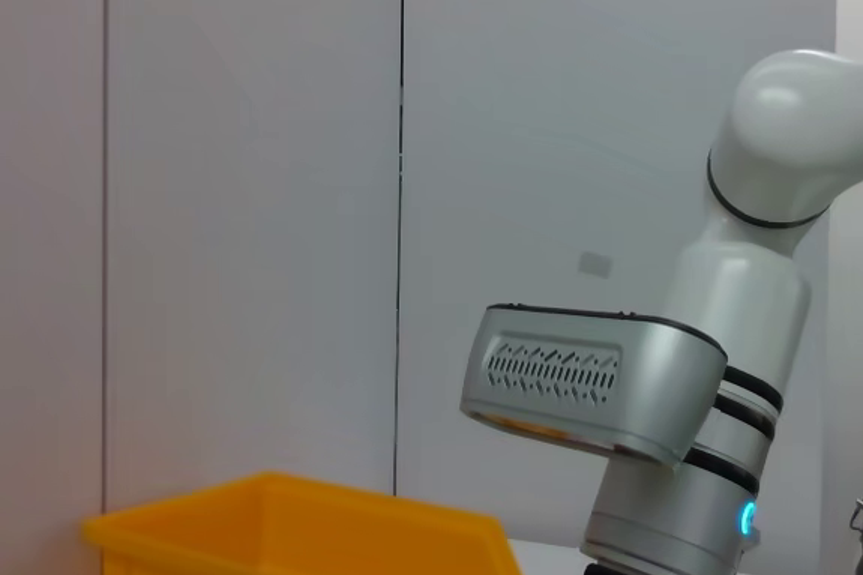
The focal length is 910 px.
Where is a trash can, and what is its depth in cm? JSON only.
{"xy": [299, 548], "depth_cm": 58.7}
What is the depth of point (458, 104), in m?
0.89
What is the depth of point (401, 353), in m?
0.91
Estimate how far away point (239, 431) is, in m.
0.67
